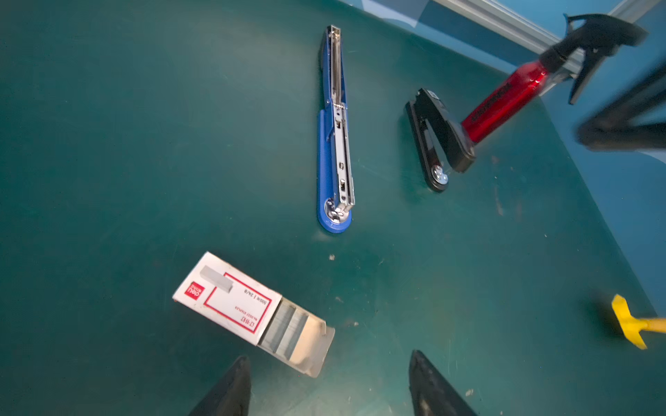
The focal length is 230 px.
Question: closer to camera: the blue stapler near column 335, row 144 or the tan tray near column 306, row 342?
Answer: tan tray

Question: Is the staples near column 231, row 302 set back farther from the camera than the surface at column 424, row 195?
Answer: no

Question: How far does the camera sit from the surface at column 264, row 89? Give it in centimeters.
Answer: 27.3

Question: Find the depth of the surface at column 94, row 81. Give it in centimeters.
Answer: 20.7

